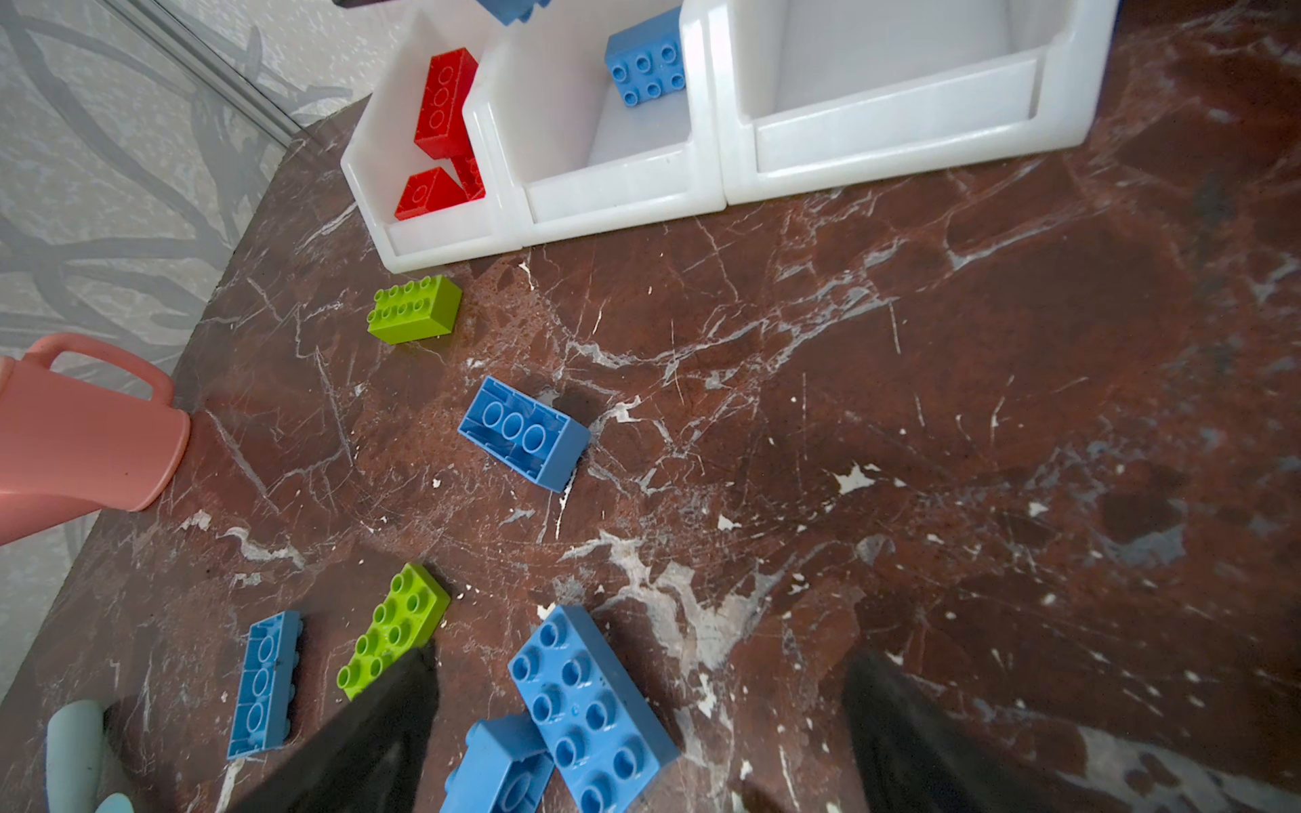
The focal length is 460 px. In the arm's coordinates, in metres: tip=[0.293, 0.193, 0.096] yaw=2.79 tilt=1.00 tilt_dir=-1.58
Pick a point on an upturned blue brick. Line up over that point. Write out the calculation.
Upturned blue brick: pixel (524, 432)
Spot straight below the gripper: (739, 660)
Error right in the image ~ -0.089 m
Error up in the image ~ 0.092 m
Image right, in the arm's axes = (cos(yaw), sin(yaw)) = (cos(2.79), sin(2.79)) = (-0.939, 0.344)
Image up, in the arm's axes = (-sin(yaw), cos(yaw)) = (-0.344, -0.939)
Move = error right * image right + error up * image up = -0.089 * (-0.939, 0.344) + 0.092 * (-0.344, -0.939) = (0.052, -0.117) m
Target = tip + move = (0.293, 0.193) + (0.052, -0.117) = (0.345, 0.076) m
Length of the move = sqrt(0.052**2 + (-0.117)**2) = 0.128 m
Lined up before the move (within 0.02 m)? 0.128 >= 0.02, so no
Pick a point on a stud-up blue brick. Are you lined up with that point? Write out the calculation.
Stud-up blue brick: pixel (591, 703)
Spot straight below the gripper: (739, 660)
Error right in the image ~ -0.048 m
Error up in the image ~ -0.012 m
Image right, in the arm's axes = (cos(yaw), sin(yaw)) = (cos(2.79), sin(2.79)) = (-0.939, 0.344)
Image up, in the arm's axes = (-sin(yaw), cos(yaw)) = (-0.344, -0.939)
Move = error right * image right + error up * image up = -0.048 * (-0.939, 0.344) + (-0.012) * (-0.344, -0.939) = (0.049, -0.005) m
Target = tip + move = (0.293, 0.193) + (0.049, -0.005) = (0.342, 0.188) m
Length of the move = sqrt(0.049**2 + (-0.005)**2) = 0.049 m
Lined up (within 0.02 m)? 0.049 >= 0.02, so no
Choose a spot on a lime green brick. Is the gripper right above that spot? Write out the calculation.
Lime green brick: pixel (394, 634)
Spot straight below the gripper: (739, 660)
Error right in the image ~ -0.167 m
Error up in the image ~ 0.010 m
Image right, in the arm's axes = (cos(yaw), sin(yaw)) = (cos(2.79), sin(2.79)) = (-0.939, 0.344)
Image up, in the arm's axes = (-sin(yaw), cos(yaw)) = (-0.344, -0.939)
Move = error right * image right + error up * image up = -0.167 * (-0.939, 0.344) + 0.010 * (-0.344, -0.939) = (0.153, -0.067) m
Target = tip + move = (0.293, 0.193) + (0.153, -0.067) = (0.446, 0.126) m
Length of the move = sqrt(0.153**2 + (-0.067)**2) = 0.167 m
Lined up (within 0.02 m)? 0.167 >= 0.02, so no
